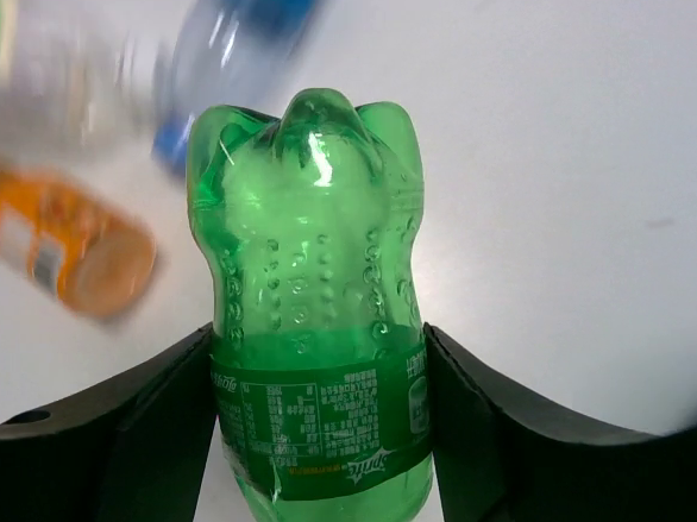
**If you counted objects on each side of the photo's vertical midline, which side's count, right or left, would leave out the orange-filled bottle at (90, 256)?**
Right

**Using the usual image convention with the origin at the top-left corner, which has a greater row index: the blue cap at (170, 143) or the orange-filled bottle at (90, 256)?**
The orange-filled bottle

